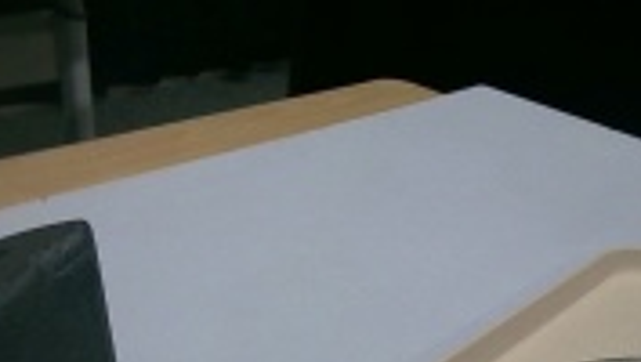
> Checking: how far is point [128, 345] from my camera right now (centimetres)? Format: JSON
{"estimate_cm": 31.2}
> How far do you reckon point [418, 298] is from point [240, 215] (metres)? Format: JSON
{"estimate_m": 0.113}
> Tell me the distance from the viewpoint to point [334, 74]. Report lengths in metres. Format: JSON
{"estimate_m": 1.426}
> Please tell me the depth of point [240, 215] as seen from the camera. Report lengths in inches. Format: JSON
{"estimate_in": 16.7}
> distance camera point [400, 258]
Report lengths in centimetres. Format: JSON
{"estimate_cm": 39.4}
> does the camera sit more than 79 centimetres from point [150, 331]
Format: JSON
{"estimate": false}
